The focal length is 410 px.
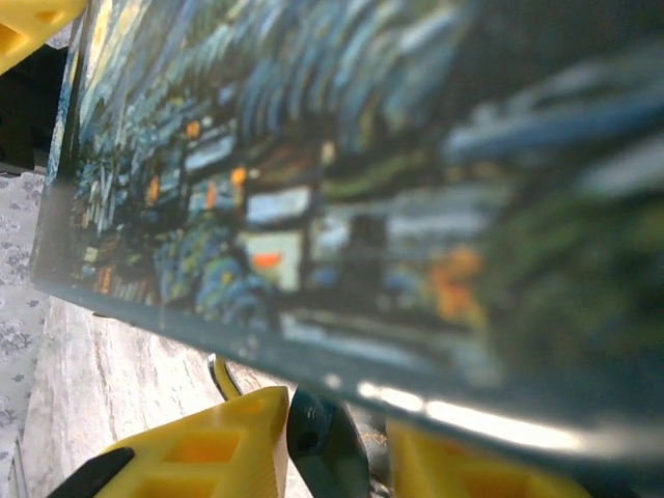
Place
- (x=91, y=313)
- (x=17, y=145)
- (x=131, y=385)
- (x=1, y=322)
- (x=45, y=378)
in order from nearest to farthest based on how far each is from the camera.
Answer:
(x=17, y=145) → (x=131, y=385) → (x=91, y=313) → (x=45, y=378) → (x=1, y=322)

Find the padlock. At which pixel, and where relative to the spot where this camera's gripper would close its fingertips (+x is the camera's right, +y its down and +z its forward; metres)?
[314, 444], offset (-0.005, 0.003, -0.015)

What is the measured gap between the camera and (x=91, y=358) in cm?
35.0

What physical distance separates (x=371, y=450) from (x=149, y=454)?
0.212ft

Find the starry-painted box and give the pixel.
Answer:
(311, 187)

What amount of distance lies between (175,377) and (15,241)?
56.6cm

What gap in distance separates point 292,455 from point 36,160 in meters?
0.193

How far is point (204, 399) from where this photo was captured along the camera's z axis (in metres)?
0.185

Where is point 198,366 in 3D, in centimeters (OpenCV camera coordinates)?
(-6.5, 5.7, 19.5)

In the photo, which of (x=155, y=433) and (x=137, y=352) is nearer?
(x=155, y=433)

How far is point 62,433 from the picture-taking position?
39.3 cm

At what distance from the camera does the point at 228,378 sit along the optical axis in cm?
16.8

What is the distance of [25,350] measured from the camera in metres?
0.622

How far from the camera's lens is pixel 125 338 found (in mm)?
288

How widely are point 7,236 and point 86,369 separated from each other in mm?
382

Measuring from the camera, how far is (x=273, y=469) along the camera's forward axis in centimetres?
6.5

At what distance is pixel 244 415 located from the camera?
7.6 centimetres

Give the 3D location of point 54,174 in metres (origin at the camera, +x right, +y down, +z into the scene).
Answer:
(-0.085, -0.023, 0.122)

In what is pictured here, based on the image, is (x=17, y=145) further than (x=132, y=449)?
Yes
